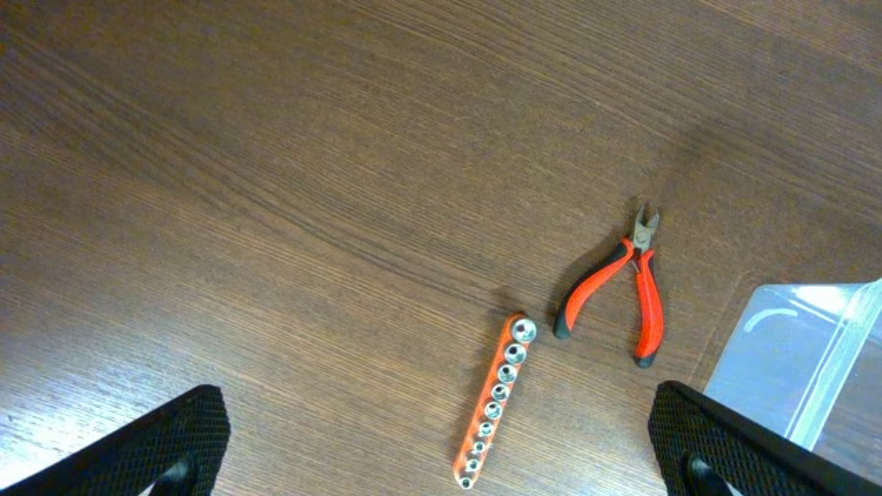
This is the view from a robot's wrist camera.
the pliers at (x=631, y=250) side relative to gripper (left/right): Right.
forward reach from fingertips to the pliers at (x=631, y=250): 20.7 cm.
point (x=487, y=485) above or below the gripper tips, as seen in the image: Below.
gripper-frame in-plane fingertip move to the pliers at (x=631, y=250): 13.1 cm to the right; 6.4 cm down.
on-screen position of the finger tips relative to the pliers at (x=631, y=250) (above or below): Below.
